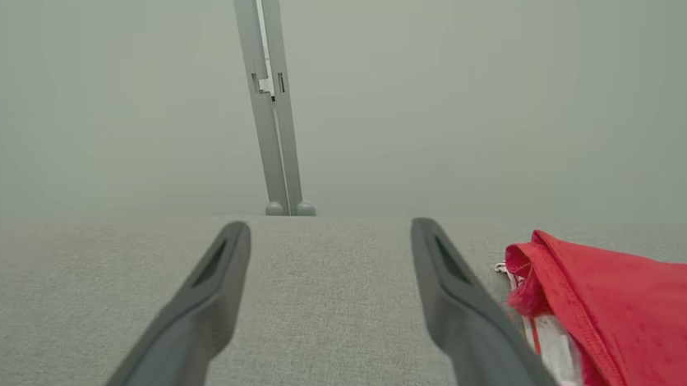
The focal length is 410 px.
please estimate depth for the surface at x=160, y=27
0.745 meters
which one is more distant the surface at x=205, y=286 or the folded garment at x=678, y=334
The folded garment at x=678, y=334
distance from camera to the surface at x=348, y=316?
0.326 meters
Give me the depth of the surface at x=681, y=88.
0.663 meters
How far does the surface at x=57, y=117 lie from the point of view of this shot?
0.852 meters
